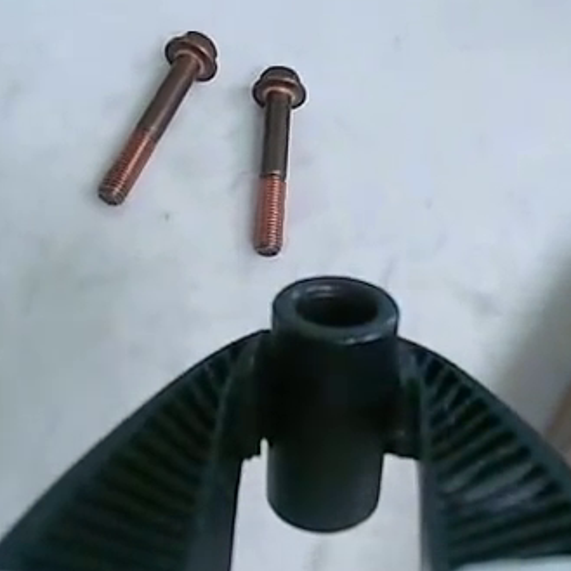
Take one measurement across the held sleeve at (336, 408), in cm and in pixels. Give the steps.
Real size ≈ 4.2 cm
Endpoints: (336, 276), (336, 531)
Size in the image = 531 − 276 = 255 px
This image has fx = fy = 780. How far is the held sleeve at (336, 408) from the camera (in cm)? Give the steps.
Distance from the camera = focal length × real size / size in the image = 780 × 4.2 / 255 = 12.8 cm
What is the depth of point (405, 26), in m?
0.366
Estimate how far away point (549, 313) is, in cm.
30.9
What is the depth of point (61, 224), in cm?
25.8
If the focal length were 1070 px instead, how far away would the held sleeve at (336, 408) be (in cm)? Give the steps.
Distance from the camera = focal length × real size / size in the image = 1070 × 4.2 / 255 = 17.6 cm
